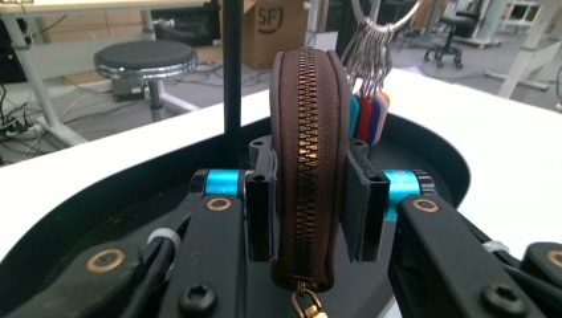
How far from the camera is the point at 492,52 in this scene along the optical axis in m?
3.416

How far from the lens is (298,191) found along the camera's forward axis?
0.092 metres

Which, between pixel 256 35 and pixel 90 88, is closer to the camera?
pixel 90 88

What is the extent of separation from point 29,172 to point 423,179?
0.275 metres

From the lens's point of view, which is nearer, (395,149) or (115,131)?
(395,149)

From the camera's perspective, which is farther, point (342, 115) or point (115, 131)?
point (115, 131)

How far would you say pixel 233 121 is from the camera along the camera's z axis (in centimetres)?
20.3

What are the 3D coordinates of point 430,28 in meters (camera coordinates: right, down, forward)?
(1.754, -1.540, 3.364)

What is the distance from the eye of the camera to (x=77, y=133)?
144.7cm

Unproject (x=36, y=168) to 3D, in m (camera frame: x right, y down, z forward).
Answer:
(-0.195, 0.008, 0.228)

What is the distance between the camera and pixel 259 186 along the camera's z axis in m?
0.078

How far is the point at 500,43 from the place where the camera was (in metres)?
3.831

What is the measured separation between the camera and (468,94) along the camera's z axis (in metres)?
0.423

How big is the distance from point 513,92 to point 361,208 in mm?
2867

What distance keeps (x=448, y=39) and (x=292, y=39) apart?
1.778 metres

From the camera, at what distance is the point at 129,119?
161.5 cm

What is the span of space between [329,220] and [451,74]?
118.87 inches

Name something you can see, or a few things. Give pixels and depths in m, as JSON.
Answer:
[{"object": "brown zip pouch", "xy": [309, 164], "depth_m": 0.091}, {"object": "black tray", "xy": [100, 199], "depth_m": 0.167}]
